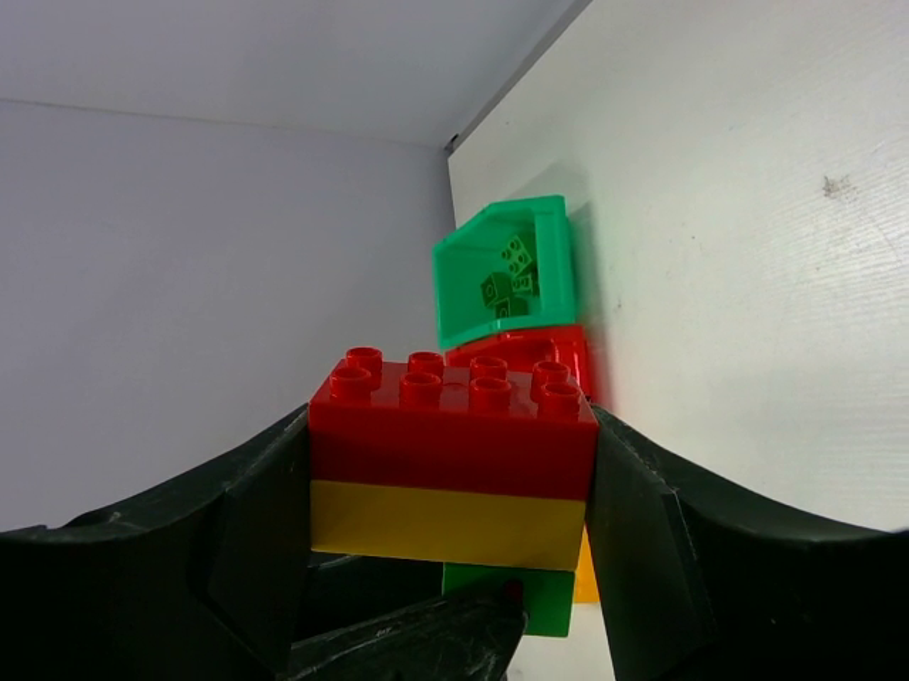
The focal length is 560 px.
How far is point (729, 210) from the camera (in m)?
0.39
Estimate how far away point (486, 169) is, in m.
0.69
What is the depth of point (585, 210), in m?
0.53
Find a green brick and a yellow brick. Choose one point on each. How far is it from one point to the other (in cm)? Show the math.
Green brick: pixel (547, 589), depth ≈ 12.7 cm
Yellow brick: pixel (503, 531), depth ≈ 12.5 cm
Difference across the image ≈ 1.8 cm
Depth difference = 12.7 − 12.5 = 0.2 cm
Straight-line distance = √(difference across the image² + depth difference²) = √(1.8² + 0.2²) = 1.8 cm
